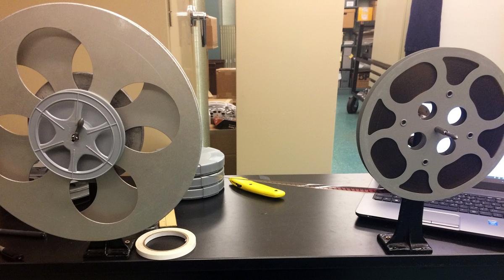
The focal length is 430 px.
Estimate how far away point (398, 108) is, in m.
0.713
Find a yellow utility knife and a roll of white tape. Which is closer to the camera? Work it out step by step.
Yellow utility knife: pixel (256, 187), depth ≈ 100.1 cm
Roll of white tape: pixel (168, 252), depth ≈ 76.0 cm
Compare the depths: 76.0 < 100.1
Answer: roll of white tape
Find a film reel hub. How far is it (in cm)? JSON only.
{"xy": [76, 133], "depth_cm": 68.5}
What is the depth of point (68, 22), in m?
0.664
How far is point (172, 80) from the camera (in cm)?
68.5
